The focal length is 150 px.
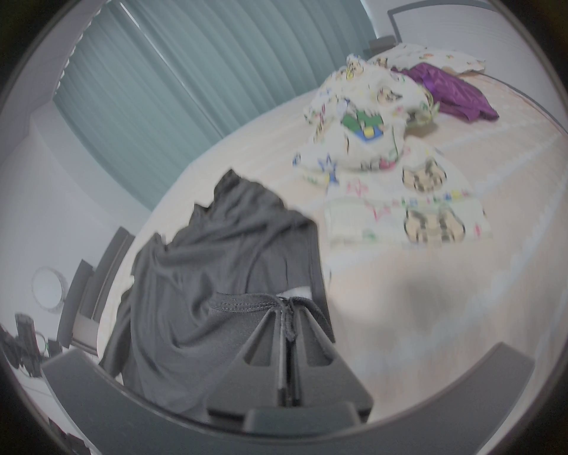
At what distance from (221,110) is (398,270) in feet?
5.329

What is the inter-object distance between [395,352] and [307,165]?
0.194 m

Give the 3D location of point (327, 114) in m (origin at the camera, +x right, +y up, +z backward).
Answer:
(0.059, 0.151, -0.172)

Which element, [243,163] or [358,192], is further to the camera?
[243,163]

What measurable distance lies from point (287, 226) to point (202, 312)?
12.9cm

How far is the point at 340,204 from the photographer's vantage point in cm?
13.9

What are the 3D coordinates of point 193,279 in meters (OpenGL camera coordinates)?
(-0.111, -0.063, -0.169)

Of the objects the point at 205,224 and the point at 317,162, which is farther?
the point at 205,224

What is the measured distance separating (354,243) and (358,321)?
62mm

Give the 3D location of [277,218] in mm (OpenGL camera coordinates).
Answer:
(-6, 10, -160)

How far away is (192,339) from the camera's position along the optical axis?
125mm

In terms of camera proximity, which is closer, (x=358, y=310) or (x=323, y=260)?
(x=358, y=310)

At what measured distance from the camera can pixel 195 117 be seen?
1120 mm

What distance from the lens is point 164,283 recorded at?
0.204 meters

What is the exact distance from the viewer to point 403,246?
101 millimetres

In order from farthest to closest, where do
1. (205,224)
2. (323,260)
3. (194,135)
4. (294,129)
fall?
(194,135) > (294,129) > (205,224) > (323,260)

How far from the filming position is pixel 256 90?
1019 mm

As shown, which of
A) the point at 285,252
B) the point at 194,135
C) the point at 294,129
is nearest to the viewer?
the point at 285,252

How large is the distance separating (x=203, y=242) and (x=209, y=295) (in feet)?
0.285

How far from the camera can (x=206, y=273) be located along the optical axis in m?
0.168

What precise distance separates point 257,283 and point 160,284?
0.660 ft

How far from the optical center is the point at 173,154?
1.356 m

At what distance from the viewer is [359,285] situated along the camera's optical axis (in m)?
0.103
